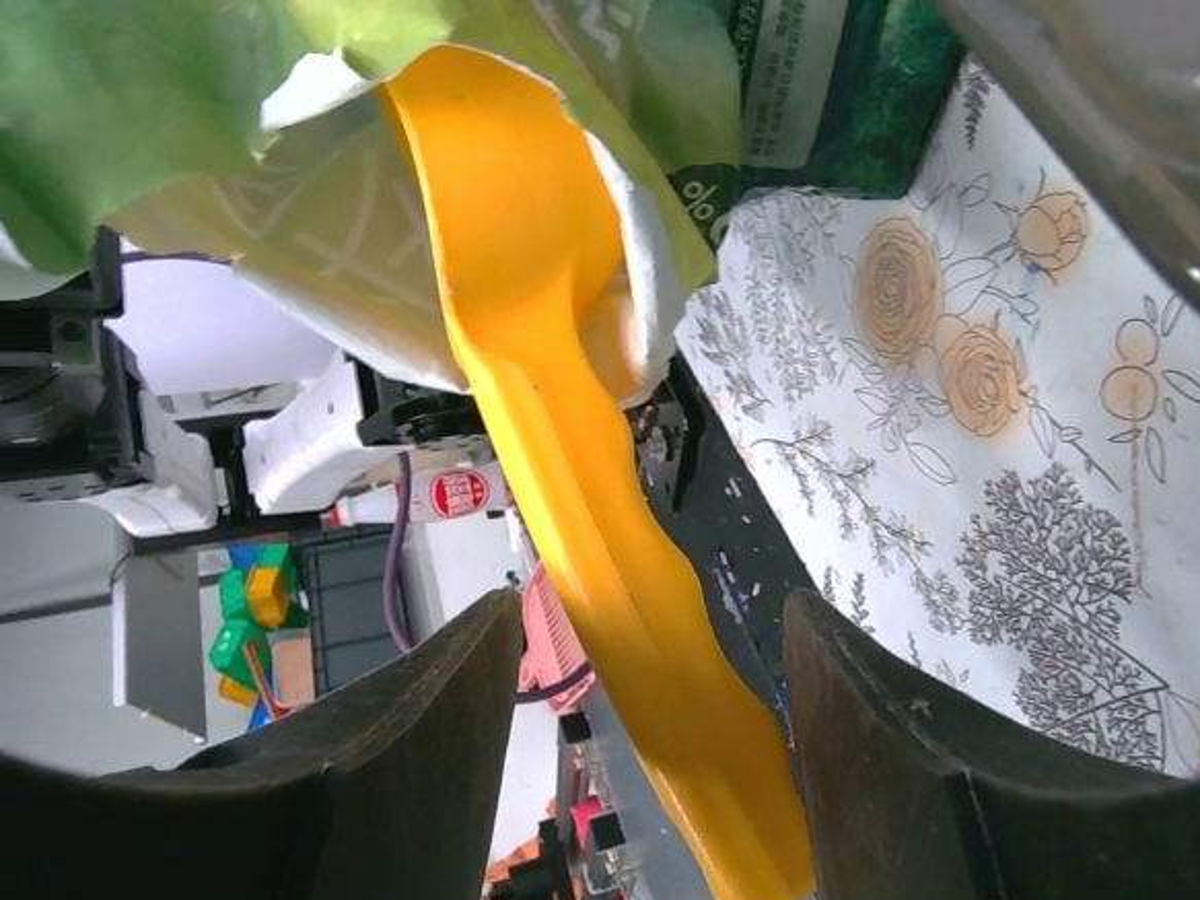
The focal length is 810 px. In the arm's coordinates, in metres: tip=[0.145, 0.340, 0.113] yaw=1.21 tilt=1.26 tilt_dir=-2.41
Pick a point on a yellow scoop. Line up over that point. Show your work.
Yellow scoop: at (519, 206)
Where the gripper would land: (1070, 529)
Offset right in the picture ≈ -0.032 m
Offset up in the picture ≈ 0.068 m
Picture right, in the arm's axes = (cos(yaw), sin(yaw)) = (cos(1.21), sin(1.21)) = (0.353, 0.936)
Picture up, in the arm's axes = (-sin(yaw), cos(yaw)) = (-0.936, 0.353)
Move = offset right × picture right + offset up × picture up = -0.032 × (0.353, 0.936) + 0.068 × (-0.936, 0.353) = (-0.075, -0.006) m
New position = tip + move = (0.145, 0.340) + (-0.075, -0.006) = (0.070, 0.334) m
Distance to move = √((-0.075)² + (-0.006)²) = 0.075 m
Lined up to begin with (within 0.02 m)? 0.075 ≥ 0.02, so no
